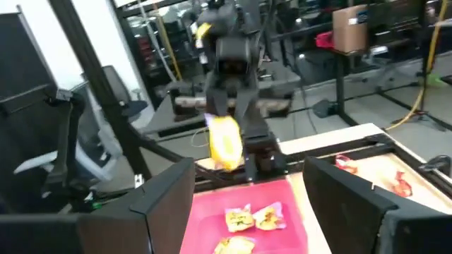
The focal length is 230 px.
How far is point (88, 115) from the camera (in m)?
1.716
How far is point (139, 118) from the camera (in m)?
3.121
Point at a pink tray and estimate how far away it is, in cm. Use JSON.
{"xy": [284, 240], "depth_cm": 48.2}
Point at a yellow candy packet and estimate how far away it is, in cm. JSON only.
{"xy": [224, 141], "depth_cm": 26.7}
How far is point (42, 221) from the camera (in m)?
0.035
